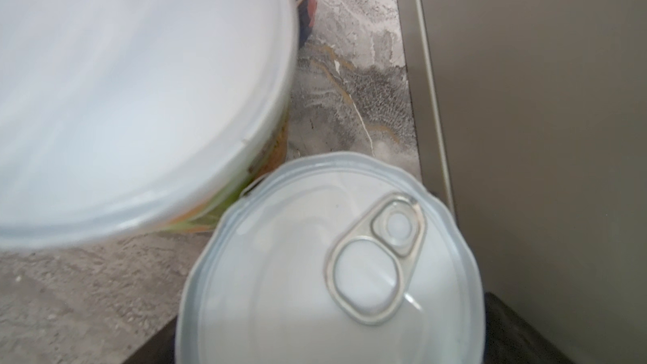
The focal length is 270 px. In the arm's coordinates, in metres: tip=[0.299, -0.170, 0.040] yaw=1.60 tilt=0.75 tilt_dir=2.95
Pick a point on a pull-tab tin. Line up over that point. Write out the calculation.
Pull-tab tin: pixel (332, 275)
Spot straight below the gripper: (340, 314)
Offset right in the picture: about -0.010 m
Offset up in the picture: about 0.016 m
Picture right, in the arm's axes = (cos(yaw), sin(yaw)) = (cos(1.60), sin(1.60)) = (-0.029, 1.000)
Picture up, in the arm's axes = (-sin(yaw), cos(yaw)) = (-1.000, -0.029)
Move = offset right * picture right + offset up * picture up = -0.010 * (-0.029, 1.000) + 0.016 * (-1.000, -0.029) = (-0.016, -0.010) m
New position = tip + move = (0.299, -0.170) + (-0.016, -0.010) = (0.283, -0.180) m
Length of the move = sqrt((-0.016)^2 + (-0.010)^2) = 0.019 m
Lined up already (within 0.02 m)? 0.019 < 0.02, so yes
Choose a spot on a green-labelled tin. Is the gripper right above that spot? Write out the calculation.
Green-labelled tin: pixel (110, 75)
Spot straight below the gripper: (340, 314)
Offset right in the picture: about -0.050 m
Offset up in the picture: about 0.049 m
Picture right, in the arm's axes = (cos(yaw), sin(yaw)) = (cos(1.60), sin(1.60)) = (-0.029, 1.000)
Picture up, in the arm's axes = (-sin(yaw), cos(yaw)) = (-1.000, -0.029)
Move = offset right * picture right + offset up * picture up = -0.050 * (-0.029, 1.000) + 0.049 * (-1.000, -0.029) = (-0.048, -0.051) m
New position = tip + move = (0.299, -0.170) + (-0.048, -0.051) = (0.251, -0.221) m
Length of the move = sqrt((-0.048)^2 + (-0.051)^2) = 0.070 m
Lined up (within 0.02 m)? 0.070 >= 0.02, so no
